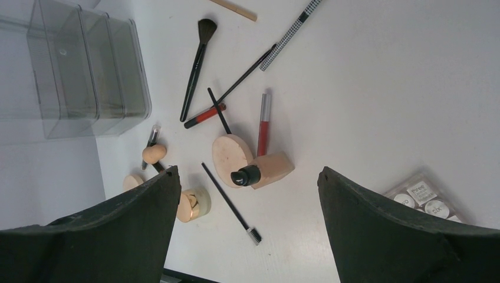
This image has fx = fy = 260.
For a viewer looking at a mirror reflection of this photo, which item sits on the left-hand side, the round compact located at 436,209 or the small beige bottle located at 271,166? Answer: the round compact
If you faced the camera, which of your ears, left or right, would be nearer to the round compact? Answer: left
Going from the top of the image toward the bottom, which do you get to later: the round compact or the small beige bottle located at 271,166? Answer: the round compact
